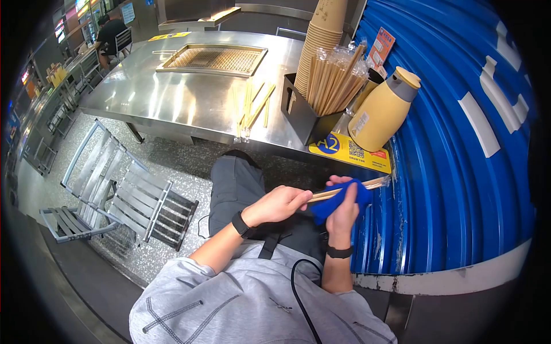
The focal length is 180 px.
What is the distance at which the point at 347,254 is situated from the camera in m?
0.348

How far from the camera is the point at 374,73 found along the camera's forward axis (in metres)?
0.492

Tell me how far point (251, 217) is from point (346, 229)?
0.204 m

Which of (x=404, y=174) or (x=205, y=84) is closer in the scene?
(x=404, y=174)

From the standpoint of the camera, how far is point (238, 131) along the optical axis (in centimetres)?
49.9

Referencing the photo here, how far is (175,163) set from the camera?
3.865ft

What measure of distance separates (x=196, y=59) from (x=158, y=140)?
862mm

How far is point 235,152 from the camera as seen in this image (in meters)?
0.640

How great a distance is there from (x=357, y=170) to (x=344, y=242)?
560 mm

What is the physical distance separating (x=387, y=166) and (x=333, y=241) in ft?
1.120

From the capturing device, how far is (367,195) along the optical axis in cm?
34.3

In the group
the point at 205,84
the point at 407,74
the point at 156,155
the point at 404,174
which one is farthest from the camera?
the point at 156,155

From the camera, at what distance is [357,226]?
636mm

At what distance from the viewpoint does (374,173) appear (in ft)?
2.170

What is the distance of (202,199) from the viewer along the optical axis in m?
1.065

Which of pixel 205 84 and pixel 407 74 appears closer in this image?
pixel 407 74

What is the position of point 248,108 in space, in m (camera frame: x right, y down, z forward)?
(-0.076, -0.171, 0.531)

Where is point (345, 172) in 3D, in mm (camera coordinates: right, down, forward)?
(406, 54, 923)

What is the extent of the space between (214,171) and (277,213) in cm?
36.8

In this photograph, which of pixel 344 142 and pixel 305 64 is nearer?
pixel 305 64

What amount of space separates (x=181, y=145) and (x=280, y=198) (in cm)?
118.8

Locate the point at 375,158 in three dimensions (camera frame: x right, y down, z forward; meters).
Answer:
(0.344, -0.016, 0.517)

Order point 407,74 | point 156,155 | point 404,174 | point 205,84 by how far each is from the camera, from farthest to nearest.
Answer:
point 156,155 → point 205,84 → point 404,174 → point 407,74
